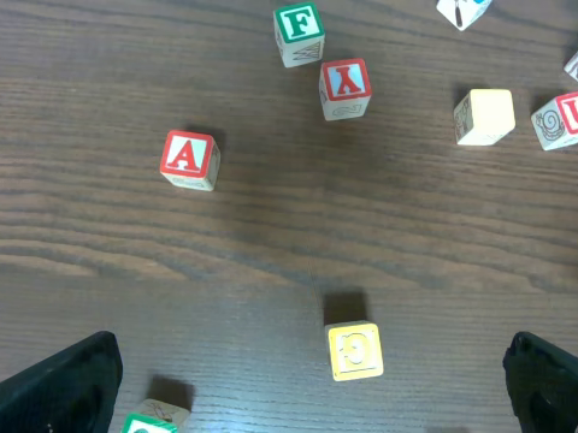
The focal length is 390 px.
I want to know how far the yellow block located at (354, 353) is from the camera. Roughly is fine. Around 9 inches
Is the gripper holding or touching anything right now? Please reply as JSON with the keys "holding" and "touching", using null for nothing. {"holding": null, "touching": null}
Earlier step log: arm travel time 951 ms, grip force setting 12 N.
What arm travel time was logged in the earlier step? 951 ms
What's the camera's distance to point (71, 156)? Roughly is fine. Around 11 inches
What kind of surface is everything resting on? It is a dark brown surface with a visible wood grain.
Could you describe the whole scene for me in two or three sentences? Several small toy blocks are scattered across a dark wooden surface, some with letters framed in red or green and others pale yellow. A few of the blocks are cut off by the edges of the photo. Two black gripper fingers reach in from the lower left and lower right corners.
What's the depth to point (149, 137)? Roughly is fine. Around 11 inches
